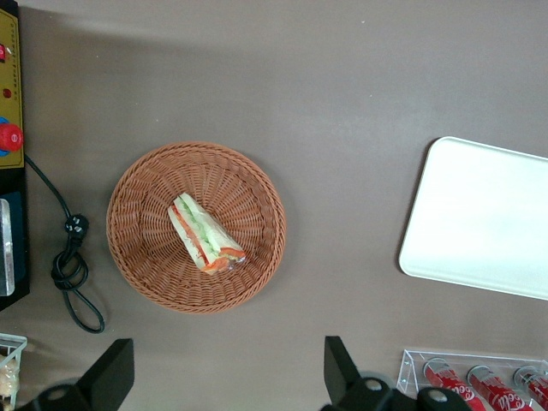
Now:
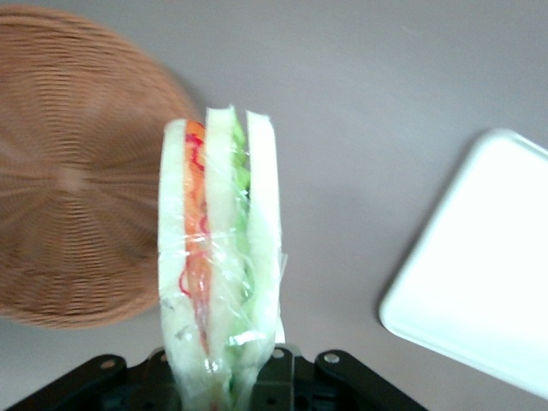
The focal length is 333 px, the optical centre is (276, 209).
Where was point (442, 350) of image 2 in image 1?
[445, 281]
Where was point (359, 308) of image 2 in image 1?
[385, 264]
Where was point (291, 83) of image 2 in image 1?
[313, 141]
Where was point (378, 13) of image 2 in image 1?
[353, 91]
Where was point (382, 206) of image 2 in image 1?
[383, 198]
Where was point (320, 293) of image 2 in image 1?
[358, 260]
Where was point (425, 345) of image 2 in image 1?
[434, 279]
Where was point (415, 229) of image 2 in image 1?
[407, 207]
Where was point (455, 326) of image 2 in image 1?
[449, 263]
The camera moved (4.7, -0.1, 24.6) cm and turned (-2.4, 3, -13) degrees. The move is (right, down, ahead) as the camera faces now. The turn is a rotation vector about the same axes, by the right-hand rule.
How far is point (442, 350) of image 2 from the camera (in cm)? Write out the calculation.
Same point in image 1: (445, 281)
Lens distortion: small
Without the rotation = (445, 281) rotated by (2.4, -3, 13) degrees = (404, 298)
Parallax in y = 298 - 350 = -52 px
Pixels from centre = 298 - 209 = 89 px
Depth = (focal length * move down - pixels from centre * move ahead) / parallax = (333 * (-0.1) - 89 * 24.6) / (-52) = (-33.3 - 2189.4) / (-52) = -2222.7 / (-52) = 42.7 cm
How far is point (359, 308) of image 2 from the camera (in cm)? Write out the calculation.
Same point in image 1: (385, 264)
Lens distortion: small
Without the rotation = (385, 264) rotated by (2.4, -3, 13) degrees = (352, 270)
Parallax in y = 270 - 308 = -38 px
Pixels from centre = 270 - 209 = 61 px
Depth = (focal length * move down - pixels from centre * move ahead) / parallax = (333 * (-0.1) - 61 * 24.6) / (-38) = (-33.3 - 1500.6) / (-38) = -1533.9 / (-38) = 40.4 cm
